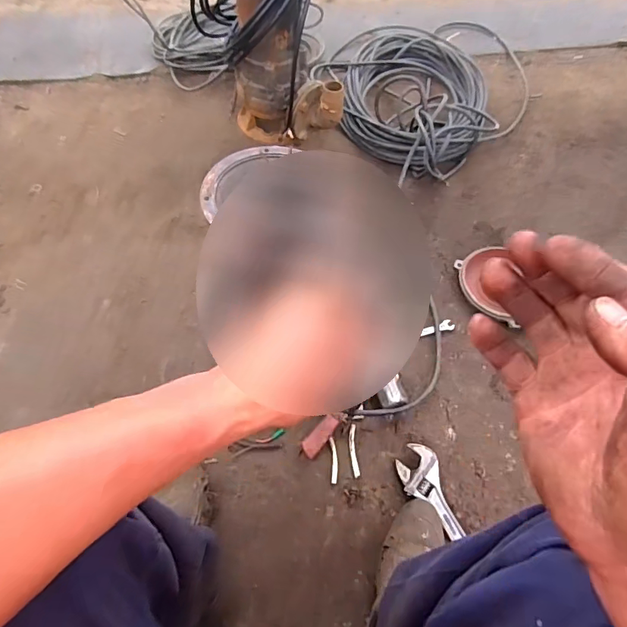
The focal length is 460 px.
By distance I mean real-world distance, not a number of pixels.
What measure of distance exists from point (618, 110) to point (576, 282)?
4.612ft

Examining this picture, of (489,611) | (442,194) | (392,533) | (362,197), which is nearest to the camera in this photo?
(489,611)

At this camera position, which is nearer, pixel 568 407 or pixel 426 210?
pixel 568 407

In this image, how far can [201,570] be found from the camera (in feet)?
1.866

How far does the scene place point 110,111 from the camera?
1.196 metres

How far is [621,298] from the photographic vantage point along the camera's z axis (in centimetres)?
20.5

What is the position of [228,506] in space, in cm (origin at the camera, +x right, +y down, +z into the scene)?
(-13.3, 30.3, 74.9)

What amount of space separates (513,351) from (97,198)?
1064mm

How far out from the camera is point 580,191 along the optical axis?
3.670 feet

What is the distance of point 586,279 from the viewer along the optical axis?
0.207 metres

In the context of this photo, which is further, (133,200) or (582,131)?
(582,131)

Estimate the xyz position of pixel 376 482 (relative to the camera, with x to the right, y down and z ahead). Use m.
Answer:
(0.105, 0.275, 0.767)

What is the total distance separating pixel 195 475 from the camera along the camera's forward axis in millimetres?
751

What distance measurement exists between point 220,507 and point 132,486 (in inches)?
20.60

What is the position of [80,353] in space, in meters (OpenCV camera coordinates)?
(-0.436, 0.074, 0.890)

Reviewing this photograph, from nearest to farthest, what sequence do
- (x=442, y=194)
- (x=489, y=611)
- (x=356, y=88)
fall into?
(x=489, y=611)
(x=442, y=194)
(x=356, y=88)

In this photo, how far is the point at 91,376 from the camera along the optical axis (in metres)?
0.883

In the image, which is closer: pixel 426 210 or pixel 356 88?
pixel 426 210

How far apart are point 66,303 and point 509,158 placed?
108.1cm

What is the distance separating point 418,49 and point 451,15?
0.886 ft

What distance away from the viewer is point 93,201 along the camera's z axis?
42.22 inches

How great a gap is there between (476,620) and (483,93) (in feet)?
4.011

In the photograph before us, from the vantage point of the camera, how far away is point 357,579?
27.65 inches
